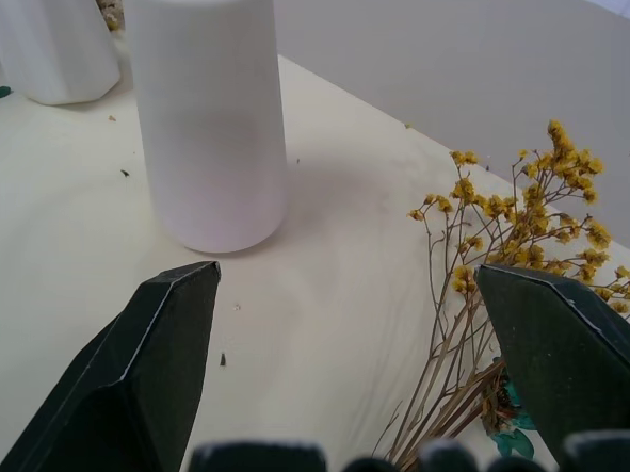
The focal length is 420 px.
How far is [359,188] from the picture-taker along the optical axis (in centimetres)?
32.6

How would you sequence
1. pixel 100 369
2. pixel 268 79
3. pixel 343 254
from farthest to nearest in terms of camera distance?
1. pixel 343 254
2. pixel 268 79
3. pixel 100 369

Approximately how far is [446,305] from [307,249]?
0.10 metres

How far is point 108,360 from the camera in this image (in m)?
0.06

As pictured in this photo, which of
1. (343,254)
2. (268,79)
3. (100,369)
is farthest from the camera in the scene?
(343,254)

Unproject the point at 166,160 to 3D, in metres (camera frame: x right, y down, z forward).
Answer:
(-0.077, -0.039, 0.219)

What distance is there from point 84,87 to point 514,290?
0.34 metres

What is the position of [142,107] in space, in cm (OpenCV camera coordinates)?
(-8.5, -6.4, 20.6)

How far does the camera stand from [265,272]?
10.74 inches

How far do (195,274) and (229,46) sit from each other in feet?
0.43

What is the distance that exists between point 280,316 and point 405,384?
3.21 inches

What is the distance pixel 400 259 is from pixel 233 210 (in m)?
0.12

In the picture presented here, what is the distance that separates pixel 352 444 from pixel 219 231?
13.8cm

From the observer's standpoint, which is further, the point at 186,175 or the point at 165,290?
the point at 186,175

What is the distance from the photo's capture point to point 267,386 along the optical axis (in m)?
0.23

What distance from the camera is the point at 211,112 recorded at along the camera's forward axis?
0.20 m

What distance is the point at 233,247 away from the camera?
264 mm

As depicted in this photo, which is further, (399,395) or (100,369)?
(399,395)

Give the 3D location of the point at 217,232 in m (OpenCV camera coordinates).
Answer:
(-0.058, -0.002, 0.252)

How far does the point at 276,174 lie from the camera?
0.25 metres

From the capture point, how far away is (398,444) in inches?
8.32

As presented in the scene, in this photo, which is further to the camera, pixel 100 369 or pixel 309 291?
pixel 309 291

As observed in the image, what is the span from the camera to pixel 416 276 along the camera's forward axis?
0.28m
